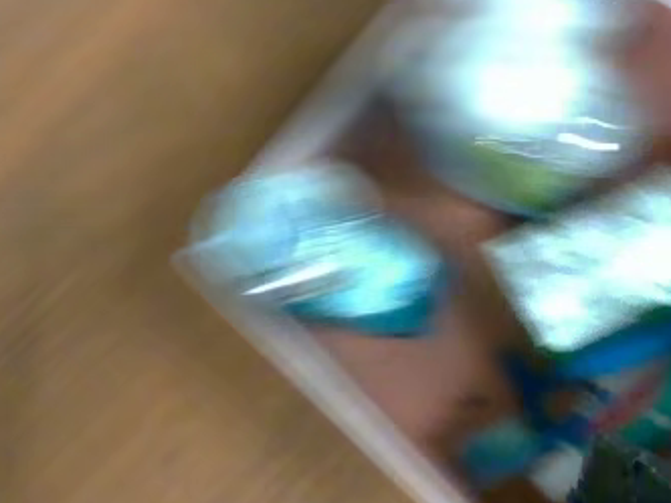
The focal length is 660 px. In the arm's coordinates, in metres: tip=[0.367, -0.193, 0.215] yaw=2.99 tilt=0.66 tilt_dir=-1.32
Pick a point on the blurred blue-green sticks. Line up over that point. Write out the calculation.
Blurred blue-green sticks: pixel (659, 358)
Spot straight below the gripper: (401, 379)
Error right in the image ~ 0.108 m
Error up in the image ~ 0.011 m
Image right, in the arm's axes = (cos(yaw), sin(yaw)) = (cos(2.99), sin(2.99)) = (-0.989, 0.151)
Image up, in the arm's axes = (-sin(yaw), cos(yaw)) = (-0.151, -0.989)
Move = error right * image right + error up * image up = 0.108 * (-0.989, 0.151) + 0.011 * (-0.151, -0.989) = (-0.108, 0.005) m
New position = tip + move = (0.367, -0.193) + (-0.108, 0.005) = (0.259, -0.188) m
Distance to move = sqrt((-0.108)**2 + 0.005**2) = 0.108 m
Lined up before the move (within 0.02 m)? 0.108 >= 0.02, so no
